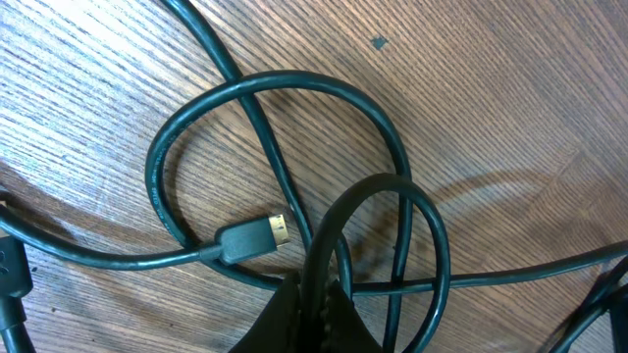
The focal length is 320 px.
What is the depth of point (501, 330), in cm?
20.0
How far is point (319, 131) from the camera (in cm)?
12.7
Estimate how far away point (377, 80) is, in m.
0.13
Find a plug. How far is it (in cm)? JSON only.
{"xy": [247, 239], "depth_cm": 12.4}
